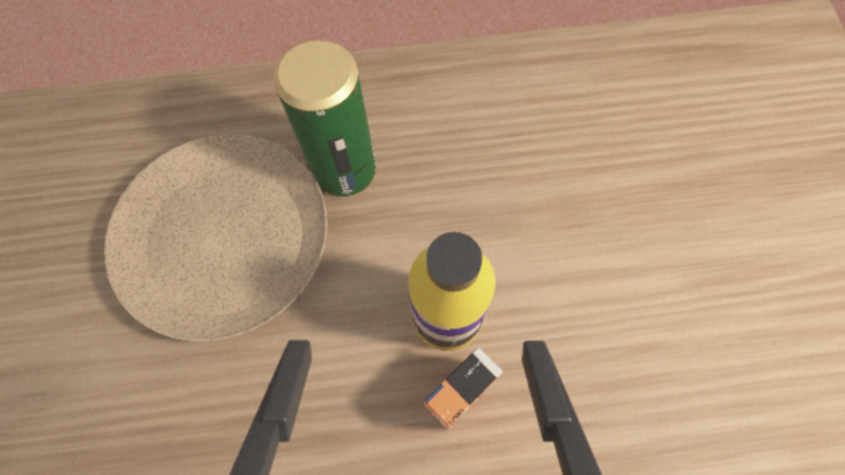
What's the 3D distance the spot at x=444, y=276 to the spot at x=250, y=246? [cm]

21.5

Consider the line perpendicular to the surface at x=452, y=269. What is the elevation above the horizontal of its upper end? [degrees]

90

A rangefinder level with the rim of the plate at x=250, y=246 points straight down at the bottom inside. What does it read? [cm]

1.7

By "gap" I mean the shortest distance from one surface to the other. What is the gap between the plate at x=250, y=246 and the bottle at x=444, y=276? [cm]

7.7

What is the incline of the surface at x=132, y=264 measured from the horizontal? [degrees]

34

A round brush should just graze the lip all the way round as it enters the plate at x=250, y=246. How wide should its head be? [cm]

16.9

